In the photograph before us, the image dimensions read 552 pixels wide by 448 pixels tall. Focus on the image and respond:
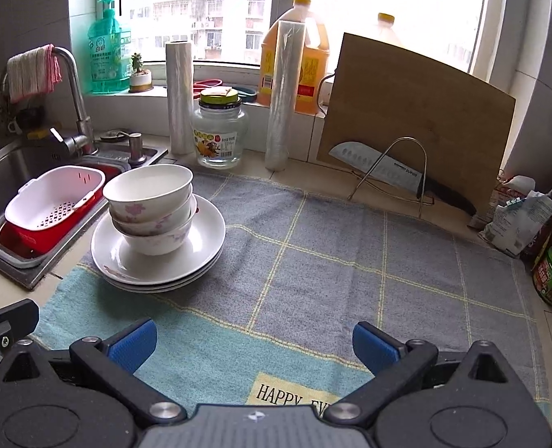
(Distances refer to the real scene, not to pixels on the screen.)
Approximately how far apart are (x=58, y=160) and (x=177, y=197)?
2.148ft

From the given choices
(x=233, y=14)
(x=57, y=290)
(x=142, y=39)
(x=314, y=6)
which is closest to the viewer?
(x=57, y=290)

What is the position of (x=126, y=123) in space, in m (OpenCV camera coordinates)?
(-0.388, -0.276, 0.704)

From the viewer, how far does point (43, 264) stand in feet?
1.149

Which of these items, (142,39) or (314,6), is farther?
(142,39)

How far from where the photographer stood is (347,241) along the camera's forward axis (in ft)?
1.537

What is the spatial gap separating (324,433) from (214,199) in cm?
48.9

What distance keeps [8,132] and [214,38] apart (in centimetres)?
76.9

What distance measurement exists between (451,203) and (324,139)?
264 mm

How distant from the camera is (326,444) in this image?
4.1 cm

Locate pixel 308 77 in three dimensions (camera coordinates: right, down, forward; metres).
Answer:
(0.068, -0.293, 0.556)

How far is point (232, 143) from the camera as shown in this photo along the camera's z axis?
572 millimetres

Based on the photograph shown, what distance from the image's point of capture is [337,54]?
1.829 feet

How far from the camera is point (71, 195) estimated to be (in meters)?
0.568

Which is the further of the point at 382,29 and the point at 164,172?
the point at 382,29

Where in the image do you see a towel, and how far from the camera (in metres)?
(348, 266), 0.427 metres

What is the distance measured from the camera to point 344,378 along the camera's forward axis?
0.294 m

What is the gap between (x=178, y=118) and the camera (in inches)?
23.08
